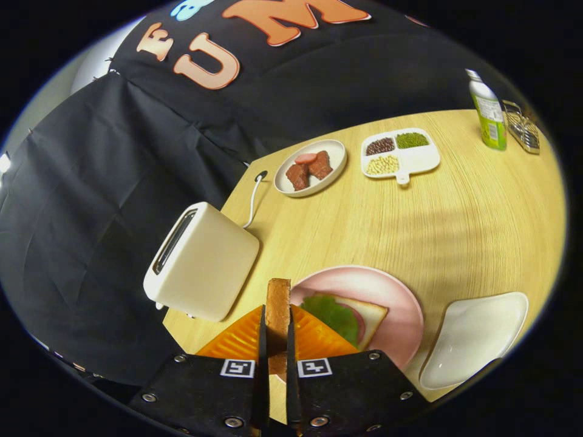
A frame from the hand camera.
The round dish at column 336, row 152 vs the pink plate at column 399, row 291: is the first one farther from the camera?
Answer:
Yep.
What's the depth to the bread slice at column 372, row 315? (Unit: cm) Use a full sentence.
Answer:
The range from the camera to the bread slice at column 372, row 315 is 18cm.
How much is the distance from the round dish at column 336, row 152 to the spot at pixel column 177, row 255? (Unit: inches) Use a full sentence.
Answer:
The Euclidean distance from the round dish at column 336, row 152 to the spot at pixel column 177, row 255 measures 17in.
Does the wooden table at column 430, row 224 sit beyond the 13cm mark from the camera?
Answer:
Yep.
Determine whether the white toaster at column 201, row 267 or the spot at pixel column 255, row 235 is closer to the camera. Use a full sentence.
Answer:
Measured from the camera, the closer of the white toaster at column 201, row 267 and the spot at pixel column 255, row 235 is the white toaster at column 201, row 267.
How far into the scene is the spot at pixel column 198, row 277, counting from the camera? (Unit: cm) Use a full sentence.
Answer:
The spot at pixel column 198, row 277 sits 28cm from the camera.
